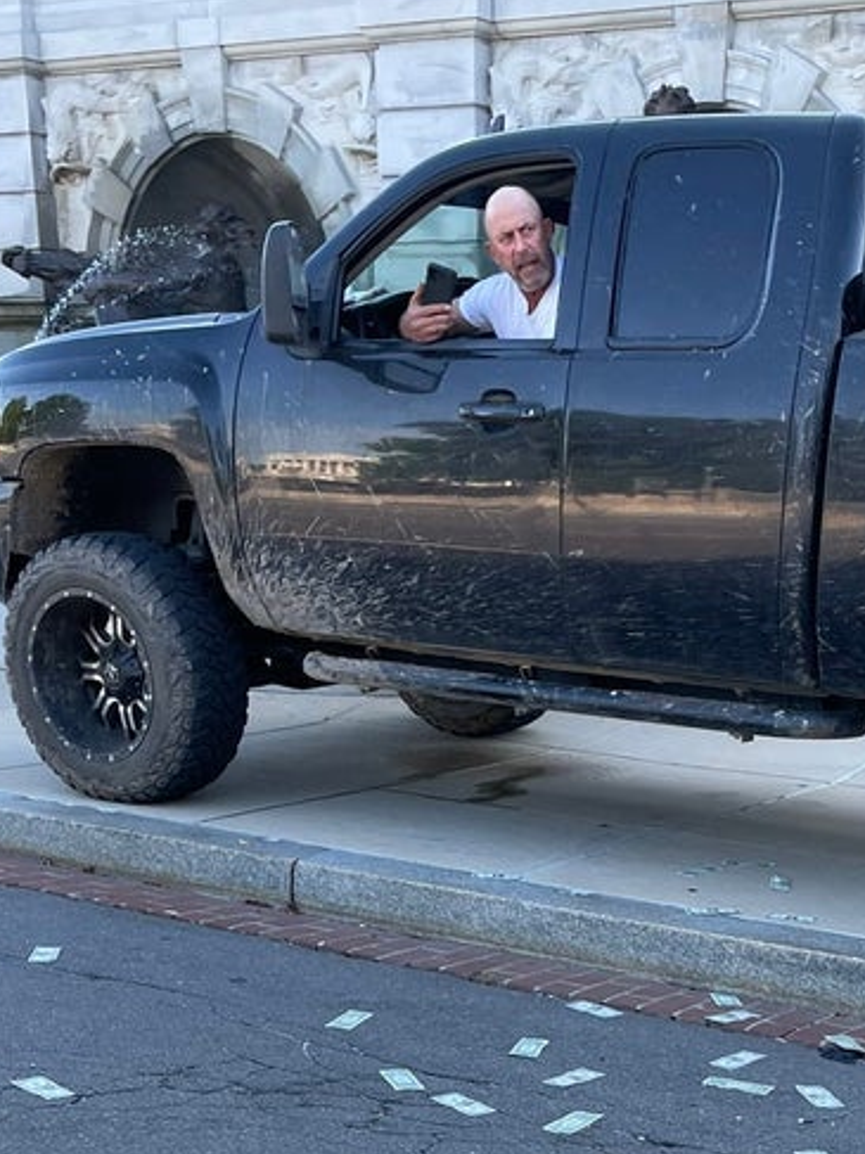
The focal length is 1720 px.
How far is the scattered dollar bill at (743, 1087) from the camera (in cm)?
403.1
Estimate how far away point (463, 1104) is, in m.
3.87
